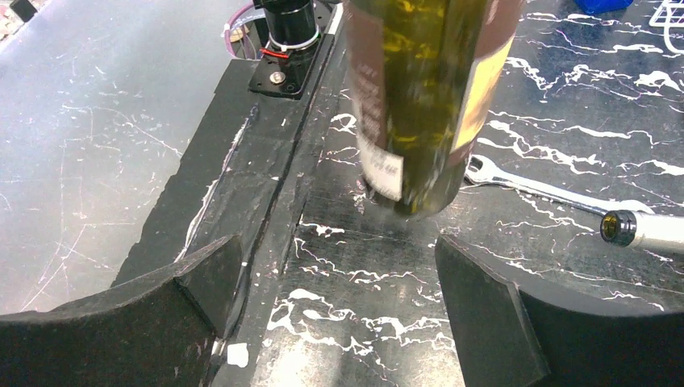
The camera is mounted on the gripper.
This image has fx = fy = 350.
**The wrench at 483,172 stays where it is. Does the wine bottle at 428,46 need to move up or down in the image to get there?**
down

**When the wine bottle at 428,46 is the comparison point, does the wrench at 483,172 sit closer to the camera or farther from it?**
farther

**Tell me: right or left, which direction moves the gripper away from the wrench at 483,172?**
left

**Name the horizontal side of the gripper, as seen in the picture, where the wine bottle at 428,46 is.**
right

